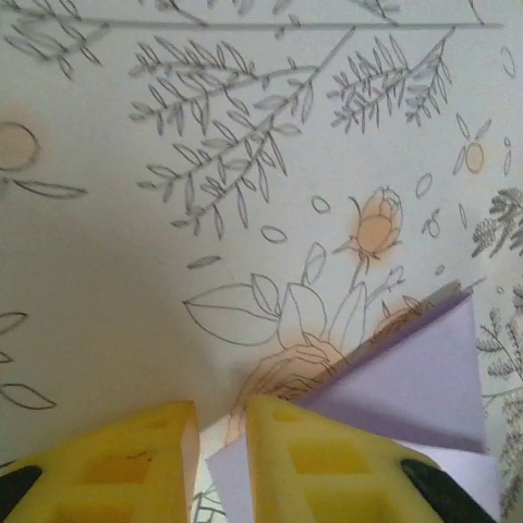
Would you need to slide right to line up with the sheet @ (415,372)? Answer: Yes.
Along the gripper's forward direction, how far do the fingertips have left to the sheet @ (415,372)? Answer: 31 mm.
